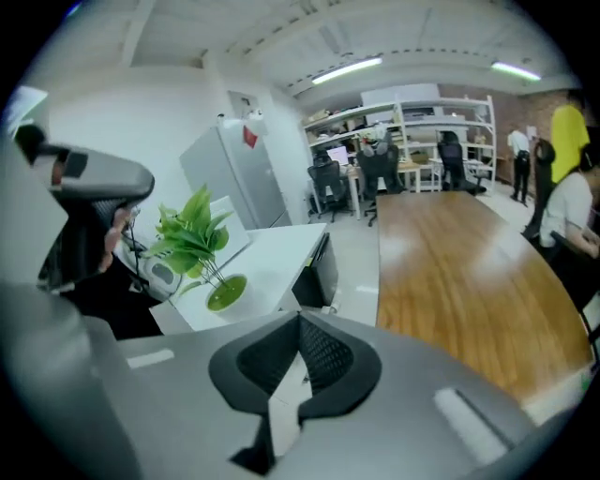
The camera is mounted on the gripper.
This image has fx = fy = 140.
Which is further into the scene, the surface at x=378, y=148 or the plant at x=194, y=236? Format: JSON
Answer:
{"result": "surface at x=378, y=148"}
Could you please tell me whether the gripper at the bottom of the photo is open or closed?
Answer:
The gripper appears to be closed, with its fingertips meeting or nearly meeting.
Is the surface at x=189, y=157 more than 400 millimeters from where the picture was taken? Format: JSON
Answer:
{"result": true}
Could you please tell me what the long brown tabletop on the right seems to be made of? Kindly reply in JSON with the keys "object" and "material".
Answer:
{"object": "long brown tabletop", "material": "wood"}
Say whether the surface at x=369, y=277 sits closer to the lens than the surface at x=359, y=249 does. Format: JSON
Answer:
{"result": true}
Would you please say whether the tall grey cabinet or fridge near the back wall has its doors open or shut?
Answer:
Its doors appear to be shut.
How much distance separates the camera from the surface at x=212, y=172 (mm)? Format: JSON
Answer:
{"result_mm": 835}
